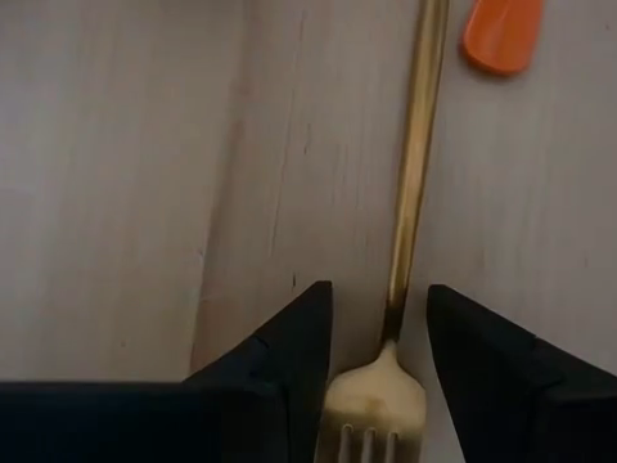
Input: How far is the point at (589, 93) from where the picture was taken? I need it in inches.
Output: 4.1 in
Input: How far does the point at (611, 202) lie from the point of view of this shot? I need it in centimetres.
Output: 10.3 cm
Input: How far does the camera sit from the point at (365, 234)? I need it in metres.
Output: 0.106 m
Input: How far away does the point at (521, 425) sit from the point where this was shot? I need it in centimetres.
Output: 5.9 cm
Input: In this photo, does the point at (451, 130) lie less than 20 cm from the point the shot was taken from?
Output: yes
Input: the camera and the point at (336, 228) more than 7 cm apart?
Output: yes
